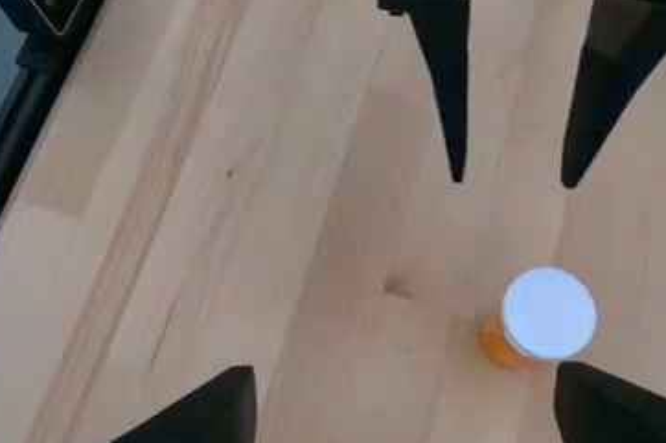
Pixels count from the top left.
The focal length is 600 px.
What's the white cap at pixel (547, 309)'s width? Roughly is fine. 45 millimetres
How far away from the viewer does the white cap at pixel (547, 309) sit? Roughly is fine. Roughly 288 millimetres.
